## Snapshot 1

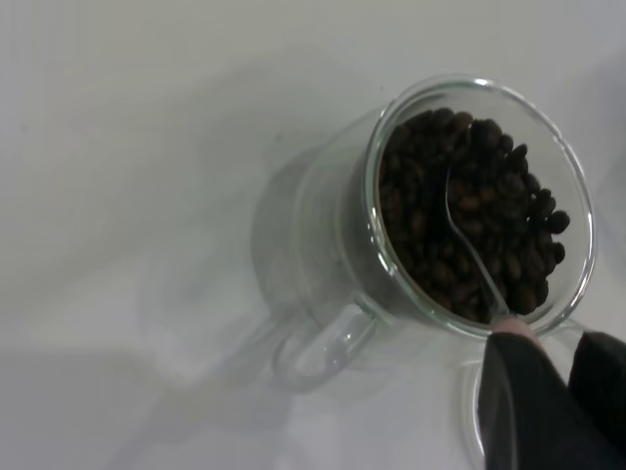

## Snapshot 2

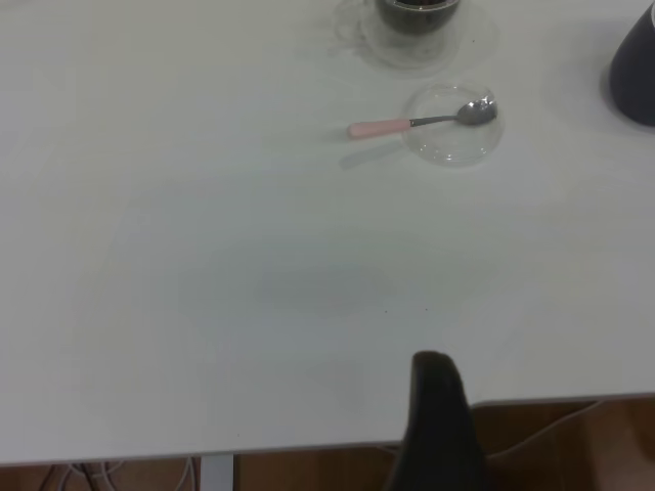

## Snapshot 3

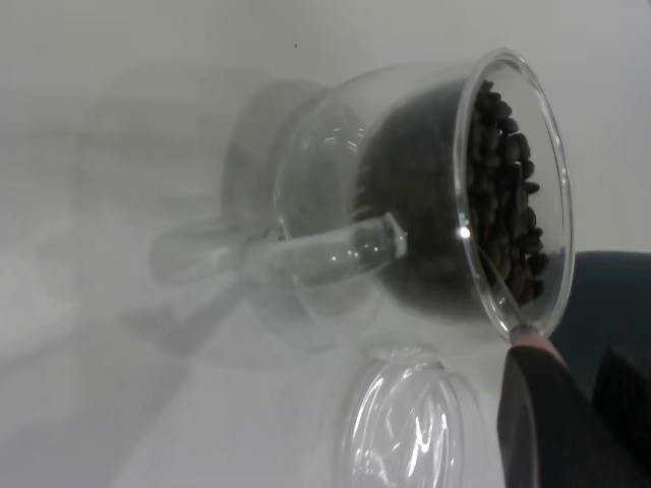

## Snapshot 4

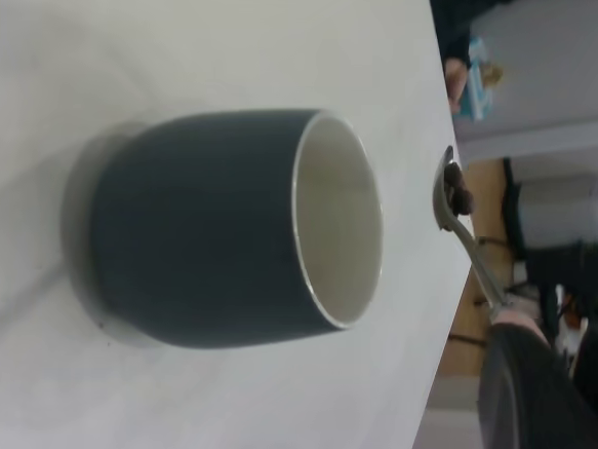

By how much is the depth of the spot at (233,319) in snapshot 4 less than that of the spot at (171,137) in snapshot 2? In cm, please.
34.0 centimeters.

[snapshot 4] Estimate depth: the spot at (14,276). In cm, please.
21.4 centimeters.

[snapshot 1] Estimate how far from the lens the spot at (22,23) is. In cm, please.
23.4 centimeters.

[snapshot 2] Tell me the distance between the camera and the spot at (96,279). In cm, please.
50.4 centimeters.

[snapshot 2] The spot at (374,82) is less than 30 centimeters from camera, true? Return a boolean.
False

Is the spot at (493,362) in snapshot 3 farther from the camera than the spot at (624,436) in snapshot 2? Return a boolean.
False

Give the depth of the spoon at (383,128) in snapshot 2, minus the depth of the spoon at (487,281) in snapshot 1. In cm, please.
36.2 centimeters.

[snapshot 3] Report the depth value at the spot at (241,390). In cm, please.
20.6 centimeters.

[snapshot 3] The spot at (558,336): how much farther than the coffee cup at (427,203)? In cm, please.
19.1 centimeters.

